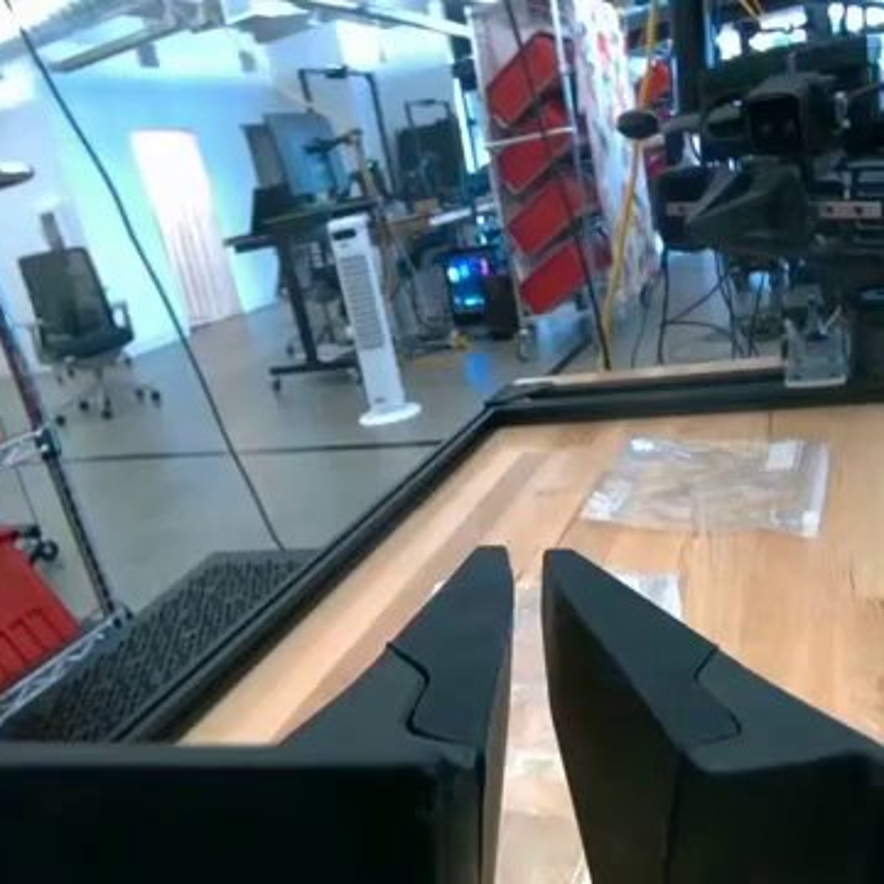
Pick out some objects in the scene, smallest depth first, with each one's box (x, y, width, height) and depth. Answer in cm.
1. clear plastic bag: [582, 437, 248, 101]; 61.5 cm
2. white tower fan: [329, 214, 91, 213]; 353.2 cm
3. red plastic bin: [486, 32, 74, 96]; 370.6 cm
4. red plastic bin: [496, 103, 76, 91]; 385.4 cm
5. red plastic bin: [508, 174, 89, 81]; 388.1 cm
6. red plastic bin: [521, 241, 90, 73]; 399.6 cm
7. black standing desk: [226, 199, 147, 191]; 415.7 cm
8. black office chair: [20, 248, 142, 177]; 469.3 cm

